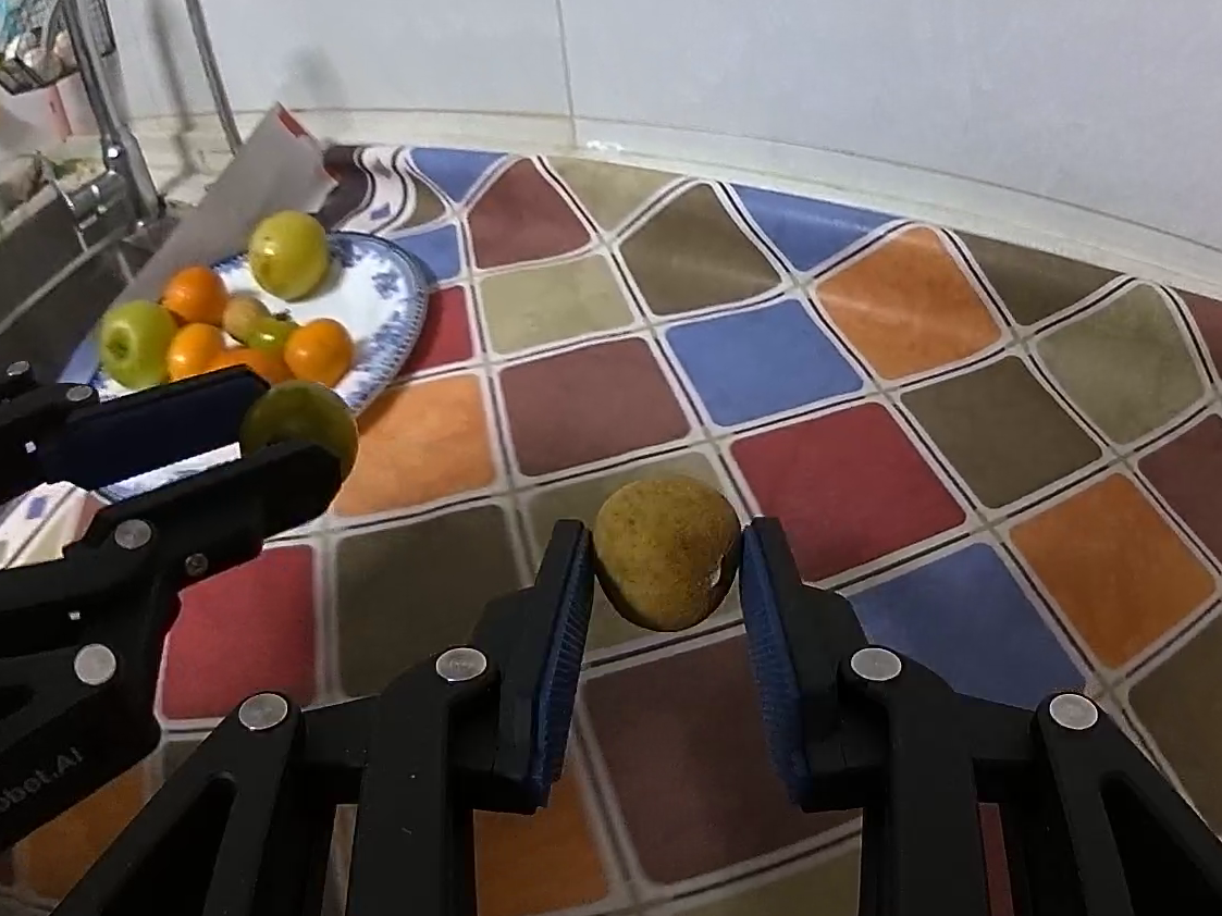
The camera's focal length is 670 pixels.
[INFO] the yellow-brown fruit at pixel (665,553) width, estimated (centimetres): 2.5
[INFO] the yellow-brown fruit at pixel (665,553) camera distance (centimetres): 10.7
